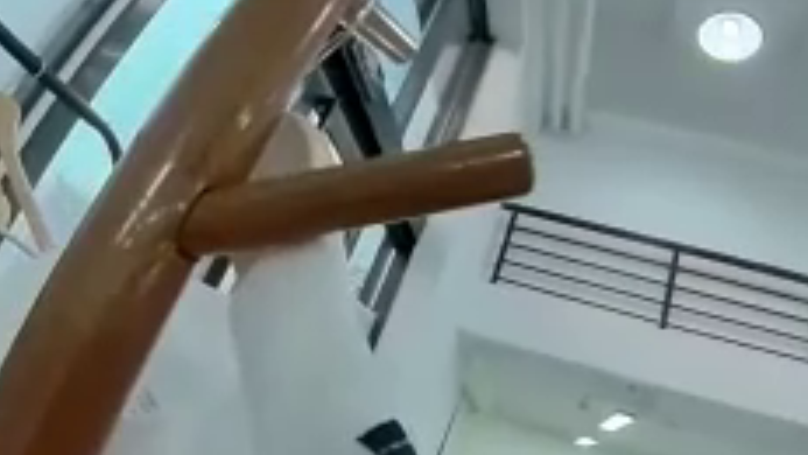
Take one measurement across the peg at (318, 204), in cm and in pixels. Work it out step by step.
Real size ~ 9.1 cm
Endpoints: (178, 233), (532, 162)
Size in the image = sqrt((532 - 178)**2 + (233 - 162)**2) = 361 px
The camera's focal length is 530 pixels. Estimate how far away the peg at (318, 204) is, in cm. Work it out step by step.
Depth = focal length * real size / size in the image = 530 * 9.1 / 361 = 13.4 cm
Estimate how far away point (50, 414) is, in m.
0.11
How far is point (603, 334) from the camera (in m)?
4.25
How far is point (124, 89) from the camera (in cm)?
121.0
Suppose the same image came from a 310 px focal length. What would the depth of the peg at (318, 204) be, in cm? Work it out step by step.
Depth = focal length * real size / size in the image = 310 * 9.1 / 361 = 7.8 cm
